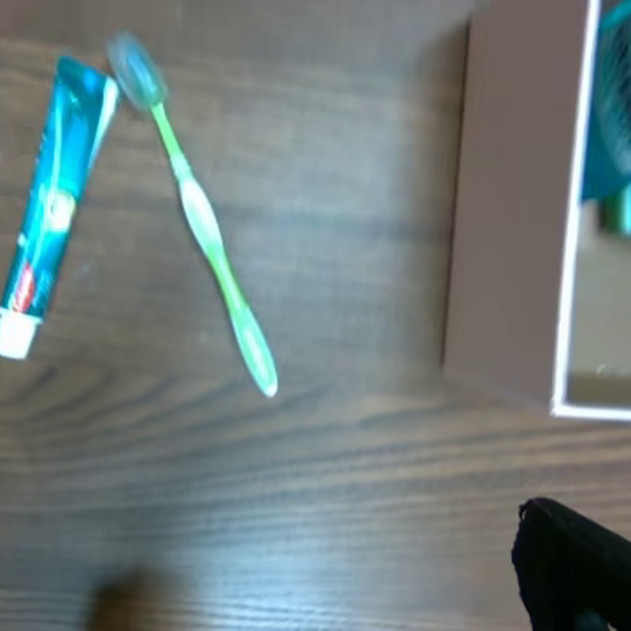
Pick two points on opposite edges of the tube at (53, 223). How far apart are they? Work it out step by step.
Physical size ~ 14.2 cm
Endpoints: (21, 357), (91, 69)
Apparent size = sqrt((91 - 21)**2 + (357 - 69)**2) = 296 px
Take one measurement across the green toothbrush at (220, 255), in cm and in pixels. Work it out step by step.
Physical size ~ 18.8 cm
Endpoints: (120, 34), (278, 383)
Apparent size = sqrt((278 - 120)**2 + (383 - 34)**2) = 383 px
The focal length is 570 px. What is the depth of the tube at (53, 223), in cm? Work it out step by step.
Distance = focal length * physical size / apparent size = 570 * 14.2 / 296 = 27.3 cm
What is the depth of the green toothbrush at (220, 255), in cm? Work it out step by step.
Distance = focal length * physical size / apparent size = 570 * 18.8 / 383 = 28.0 cm
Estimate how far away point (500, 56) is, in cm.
25.5
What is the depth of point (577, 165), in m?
0.198
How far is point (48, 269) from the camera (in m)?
0.271
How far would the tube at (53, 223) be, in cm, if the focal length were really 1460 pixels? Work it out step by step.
Distance = focal length * physical size / apparent size = 1460 * 14.2 / 296 = 70.0 cm
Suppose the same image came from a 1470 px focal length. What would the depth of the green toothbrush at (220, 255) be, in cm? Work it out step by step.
Distance = focal length * physical size / apparent size = 1470 * 18.8 / 383 = 72.2 cm
